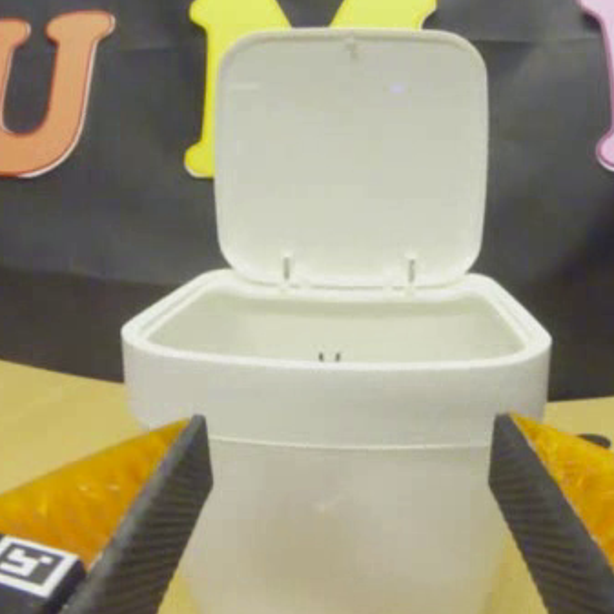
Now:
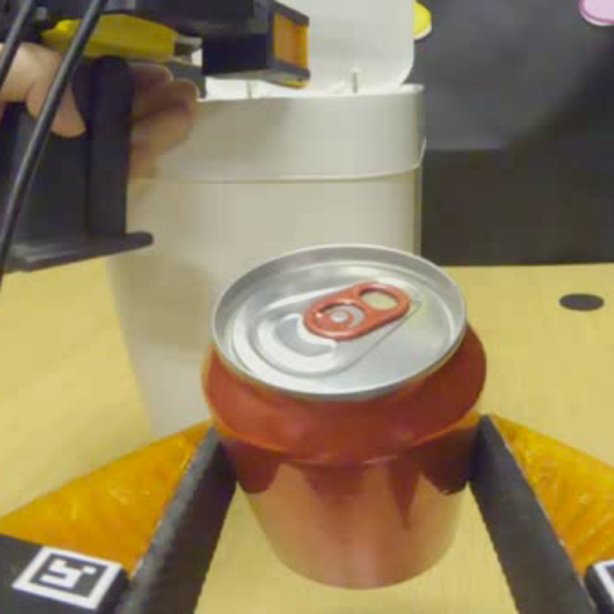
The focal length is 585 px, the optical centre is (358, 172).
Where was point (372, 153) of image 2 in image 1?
hidden
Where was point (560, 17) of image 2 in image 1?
[576, 162]
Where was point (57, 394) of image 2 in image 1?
hidden
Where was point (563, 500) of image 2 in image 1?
on the gripper
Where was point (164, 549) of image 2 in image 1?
on the gripper
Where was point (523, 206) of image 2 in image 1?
hidden
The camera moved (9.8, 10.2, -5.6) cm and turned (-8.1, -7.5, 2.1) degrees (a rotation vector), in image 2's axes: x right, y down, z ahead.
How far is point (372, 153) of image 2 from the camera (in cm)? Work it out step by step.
Match in image 1: hidden, so can't triangulate
Estimated depth ≈ 29.0 cm
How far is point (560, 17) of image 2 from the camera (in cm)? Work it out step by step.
Match in image 1: (576, 162)
Lens distortion: too large to triangulate
Estimated depth ≈ 71.9 cm
